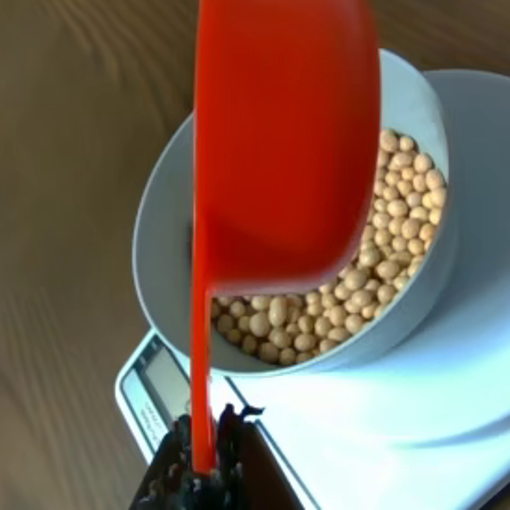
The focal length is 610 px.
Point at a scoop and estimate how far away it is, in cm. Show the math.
Pixel: (285, 97)
Opposite edges: (194, 212), (364, 216)
Span in pixels = √((364 − 194)² + (216 − 212)²) = 170 px
True span ≈ 2.7 cm
Distance from the camera = focal length × true span / span in pixels = 610 × 2.7 / 170 = 9.7 cm
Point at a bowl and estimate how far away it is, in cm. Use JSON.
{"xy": [161, 255], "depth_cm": 23.9}
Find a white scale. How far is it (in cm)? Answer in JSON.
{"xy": [406, 434], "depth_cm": 19.4}
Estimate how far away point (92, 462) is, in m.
0.32
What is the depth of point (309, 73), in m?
0.09
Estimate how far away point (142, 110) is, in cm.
40.9
